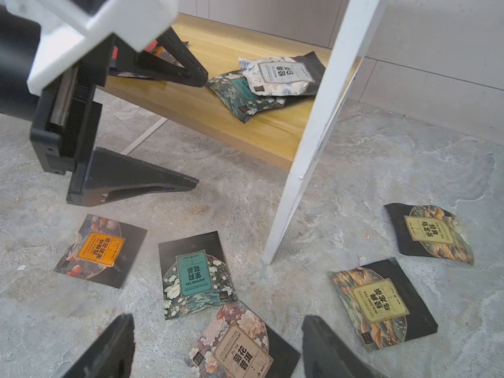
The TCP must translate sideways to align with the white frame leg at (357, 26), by 0.066 m to the right.
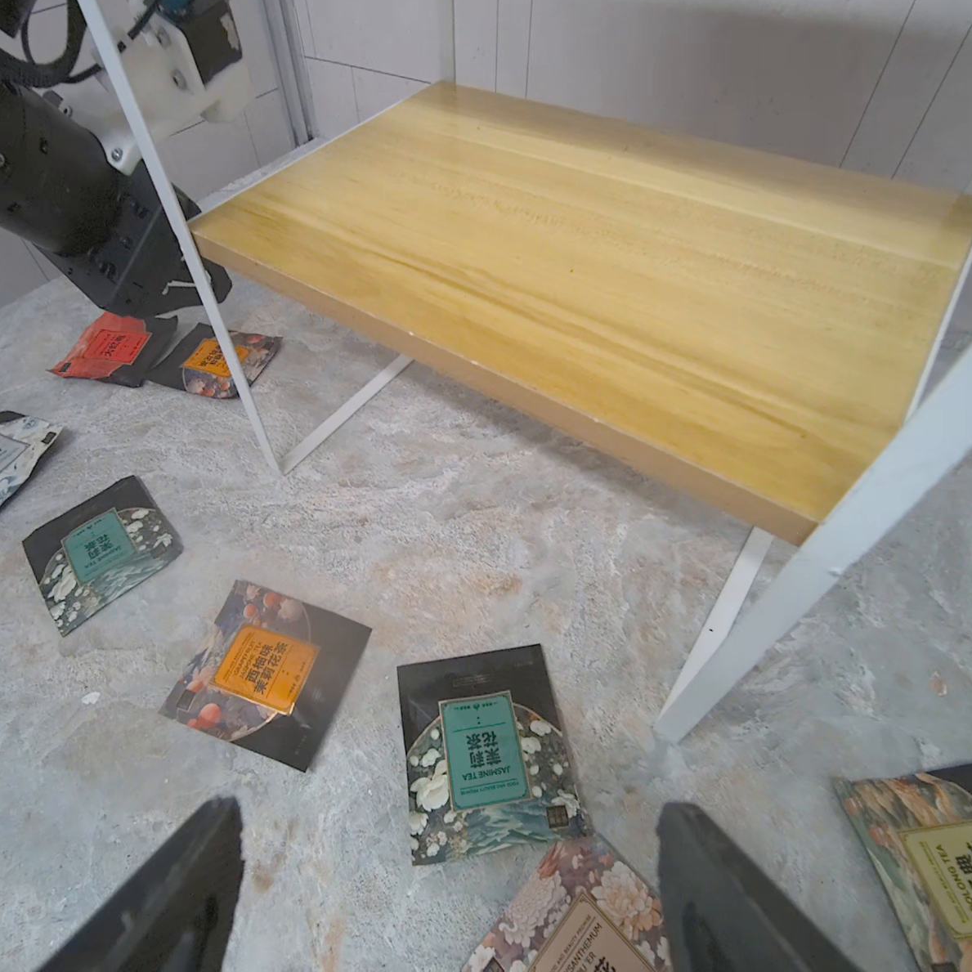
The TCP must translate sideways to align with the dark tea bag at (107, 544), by 0.227 m to the left.
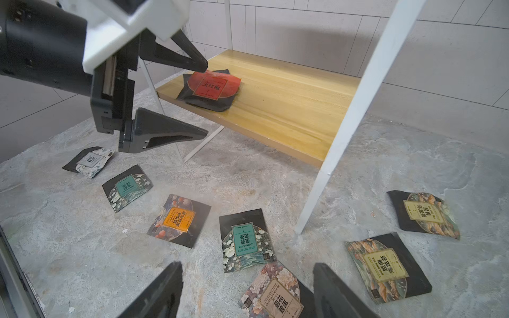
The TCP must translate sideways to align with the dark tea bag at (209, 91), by 0.060 m to the left.
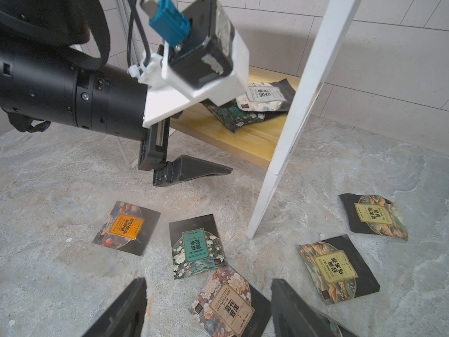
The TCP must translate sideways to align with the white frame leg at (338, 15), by 0.070 m to the right.
